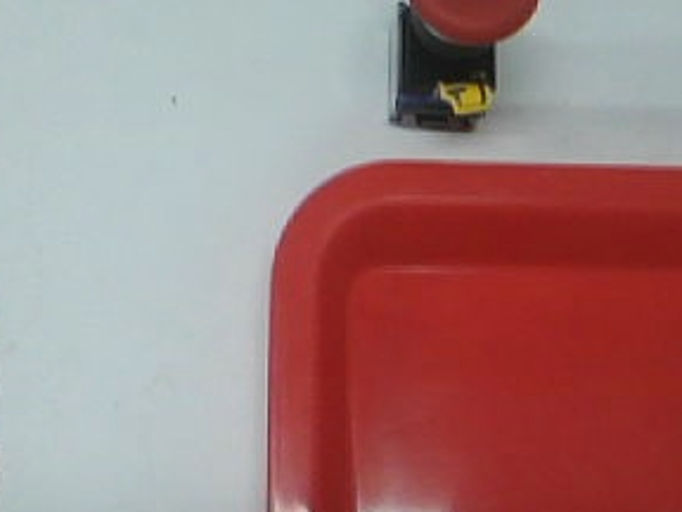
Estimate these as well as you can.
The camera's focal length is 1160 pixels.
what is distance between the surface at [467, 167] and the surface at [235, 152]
7.7 centimeters
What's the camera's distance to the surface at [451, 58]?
34.4 centimeters
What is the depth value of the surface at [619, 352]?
36.7 centimeters
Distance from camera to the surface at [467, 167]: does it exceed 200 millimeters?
yes
